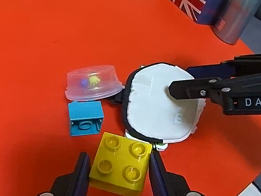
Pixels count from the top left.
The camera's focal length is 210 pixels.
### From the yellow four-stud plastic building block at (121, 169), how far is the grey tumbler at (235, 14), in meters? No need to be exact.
0.41 meters

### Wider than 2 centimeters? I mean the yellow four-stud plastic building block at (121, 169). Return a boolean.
true

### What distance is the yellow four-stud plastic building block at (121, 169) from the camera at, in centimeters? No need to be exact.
11 centimeters

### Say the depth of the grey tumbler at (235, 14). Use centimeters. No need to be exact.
35 centimeters

